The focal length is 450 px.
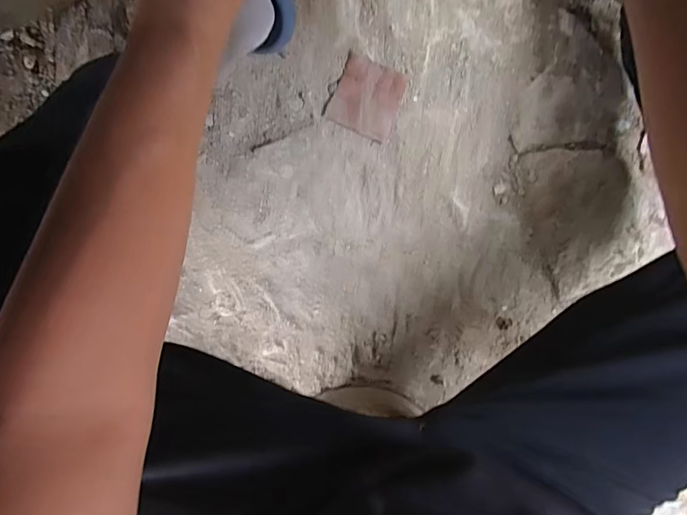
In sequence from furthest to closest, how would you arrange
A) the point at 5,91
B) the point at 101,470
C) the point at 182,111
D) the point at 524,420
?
the point at 5,91
the point at 524,420
the point at 182,111
the point at 101,470

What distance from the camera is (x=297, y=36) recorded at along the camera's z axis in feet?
1.606

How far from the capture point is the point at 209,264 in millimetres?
537

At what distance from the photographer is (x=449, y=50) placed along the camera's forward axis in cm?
51.1

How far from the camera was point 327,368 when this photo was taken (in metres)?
0.570

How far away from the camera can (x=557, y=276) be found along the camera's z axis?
0.572m

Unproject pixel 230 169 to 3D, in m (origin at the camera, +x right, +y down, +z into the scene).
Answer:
(-0.129, -0.101, 0.510)

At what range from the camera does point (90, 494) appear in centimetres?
16.5

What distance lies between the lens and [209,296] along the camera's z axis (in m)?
0.544

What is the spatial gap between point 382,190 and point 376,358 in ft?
0.711

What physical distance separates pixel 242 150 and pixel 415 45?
22.9 cm

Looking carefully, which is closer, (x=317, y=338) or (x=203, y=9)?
(x=203, y=9)

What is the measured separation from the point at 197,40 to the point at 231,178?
28.4cm

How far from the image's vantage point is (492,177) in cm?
55.2

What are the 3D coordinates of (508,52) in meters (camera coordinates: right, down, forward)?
(0.193, -0.240, 0.519)

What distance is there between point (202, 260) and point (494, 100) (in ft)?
1.304

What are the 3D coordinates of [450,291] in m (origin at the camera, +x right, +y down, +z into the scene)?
(0.139, 0.044, 0.577)

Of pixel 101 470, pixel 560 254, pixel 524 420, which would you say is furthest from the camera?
pixel 560 254

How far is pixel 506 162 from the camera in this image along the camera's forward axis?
1.792 feet

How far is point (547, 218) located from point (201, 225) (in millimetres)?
423

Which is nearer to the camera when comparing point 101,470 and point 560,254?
point 101,470

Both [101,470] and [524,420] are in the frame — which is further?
[524,420]

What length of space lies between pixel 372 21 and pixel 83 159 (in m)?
0.385
